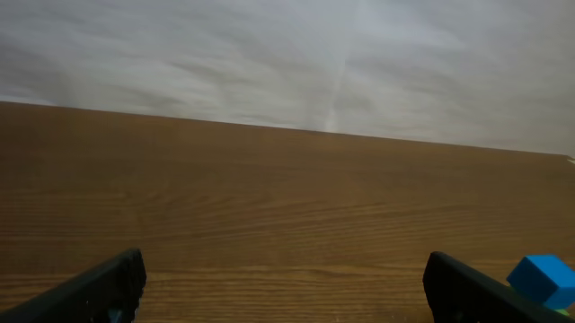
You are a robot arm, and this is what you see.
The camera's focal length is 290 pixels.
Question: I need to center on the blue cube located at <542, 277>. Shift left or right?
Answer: Right.

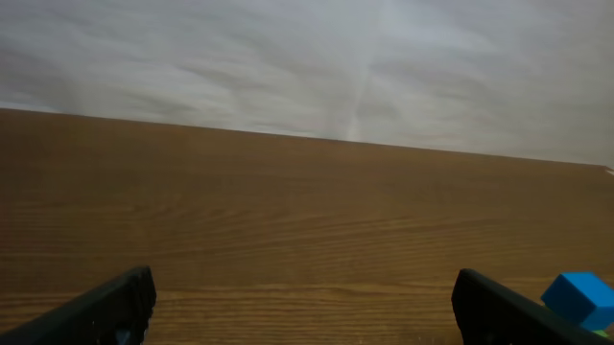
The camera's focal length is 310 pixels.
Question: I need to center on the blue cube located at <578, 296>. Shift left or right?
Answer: Right.

